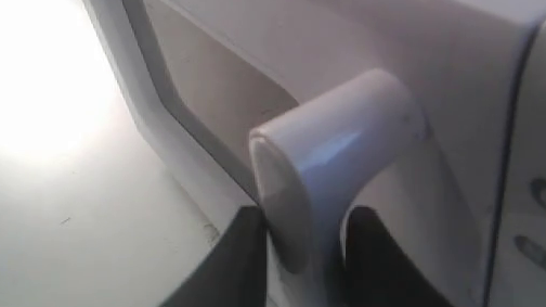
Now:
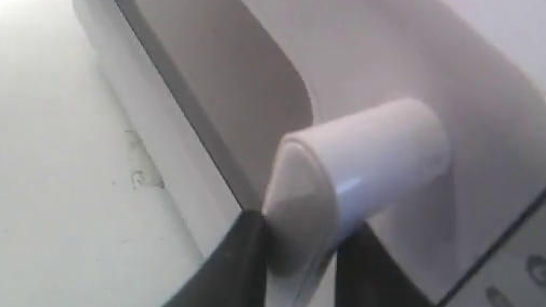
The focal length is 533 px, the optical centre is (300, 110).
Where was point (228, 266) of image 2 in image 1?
on the gripper
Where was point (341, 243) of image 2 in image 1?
on the gripper
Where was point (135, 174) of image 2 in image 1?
hidden
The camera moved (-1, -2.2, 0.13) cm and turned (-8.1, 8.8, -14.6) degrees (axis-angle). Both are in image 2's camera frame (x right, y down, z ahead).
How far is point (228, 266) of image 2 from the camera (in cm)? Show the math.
Same point in image 1: it moves with the camera, so can't triangulate
Estimated depth ~ 8.9 cm
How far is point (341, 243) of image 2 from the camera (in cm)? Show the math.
Same point in image 1: it moves with the camera, so can't triangulate
Estimated depth ~ 10.0 cm
